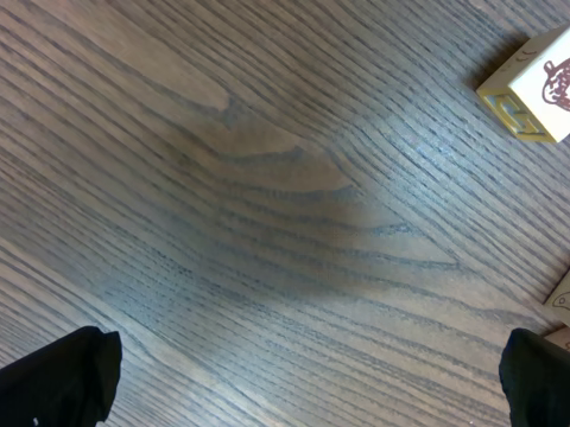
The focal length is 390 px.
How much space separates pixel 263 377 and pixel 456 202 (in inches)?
5.24

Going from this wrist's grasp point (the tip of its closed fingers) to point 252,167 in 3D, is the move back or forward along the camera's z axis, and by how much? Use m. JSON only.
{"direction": "forward", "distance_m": 0.084}

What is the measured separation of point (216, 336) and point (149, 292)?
0.135ft

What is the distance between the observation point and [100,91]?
0.176 m

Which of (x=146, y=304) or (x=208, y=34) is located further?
(x=146, y=304)

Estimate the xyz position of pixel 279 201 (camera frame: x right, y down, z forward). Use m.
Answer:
(-0.002, -0.006, 0.182)

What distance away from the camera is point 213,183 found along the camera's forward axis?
0.598 ft

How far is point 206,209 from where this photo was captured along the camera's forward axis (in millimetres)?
185

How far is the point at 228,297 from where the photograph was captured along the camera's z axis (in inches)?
7.67

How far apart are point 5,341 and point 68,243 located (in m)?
0.069

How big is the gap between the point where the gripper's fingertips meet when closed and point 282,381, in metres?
0.122

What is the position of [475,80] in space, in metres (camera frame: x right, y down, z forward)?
(0.084, -0.059, 0.166)

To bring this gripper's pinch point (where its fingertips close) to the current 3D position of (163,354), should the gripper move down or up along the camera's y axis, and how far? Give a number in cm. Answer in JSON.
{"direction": "down", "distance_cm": 4.0}

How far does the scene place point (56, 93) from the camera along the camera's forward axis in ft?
0.580

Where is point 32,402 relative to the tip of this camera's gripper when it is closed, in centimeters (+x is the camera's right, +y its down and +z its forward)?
(-4.7, 0.0, -2.6)

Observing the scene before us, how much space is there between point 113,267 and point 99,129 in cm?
6.7

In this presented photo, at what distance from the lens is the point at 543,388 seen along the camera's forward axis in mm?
76

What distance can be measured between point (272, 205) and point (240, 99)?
0.051 meters

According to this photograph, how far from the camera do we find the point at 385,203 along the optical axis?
0.180 metres

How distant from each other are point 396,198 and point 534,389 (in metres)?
0.109

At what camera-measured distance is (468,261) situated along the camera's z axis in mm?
184

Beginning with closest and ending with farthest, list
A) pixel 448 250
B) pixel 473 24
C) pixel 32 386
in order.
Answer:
pixel 32 386 → pixel 473 24 → pixel 448 250

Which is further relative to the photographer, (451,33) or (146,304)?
(146,304)

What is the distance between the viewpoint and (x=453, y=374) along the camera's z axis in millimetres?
198

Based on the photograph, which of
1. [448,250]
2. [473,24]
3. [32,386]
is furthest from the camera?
[448,250]

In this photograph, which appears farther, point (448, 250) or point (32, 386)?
point (448, 250)

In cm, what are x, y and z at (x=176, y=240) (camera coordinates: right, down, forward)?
(-5.3, 1.3, 19.0)
